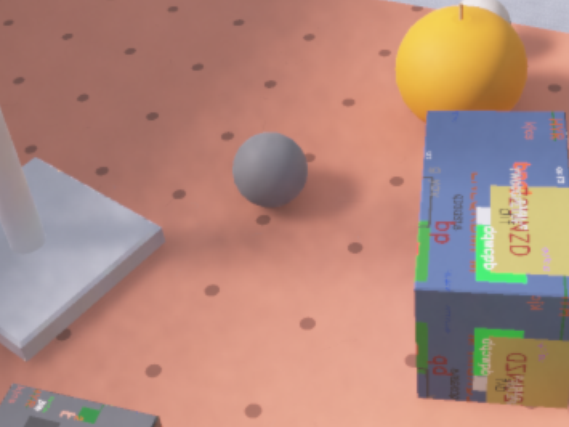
The ball seen at (x=270, y=169) lies at roughly 21.7 inches from the camera.
Of the two, the spot at pixel (x=497, y=18) and the box seen at (x=496, y=260), the farther is the spot at pixel (x=497, y=18).
The camera is separated from the spot at pixel (x=515, y=217) by 17.7 inches.
